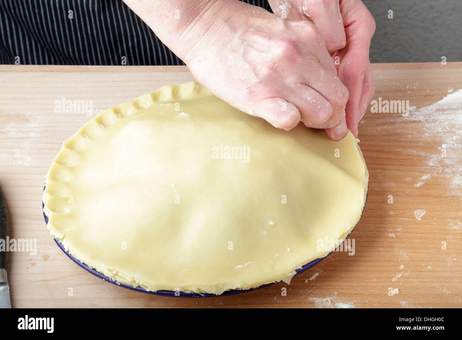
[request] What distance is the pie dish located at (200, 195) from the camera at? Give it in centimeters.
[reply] Its depth is about 49.0 cm.
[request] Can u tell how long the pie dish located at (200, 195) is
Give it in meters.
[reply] Best guess, 0.270 m.
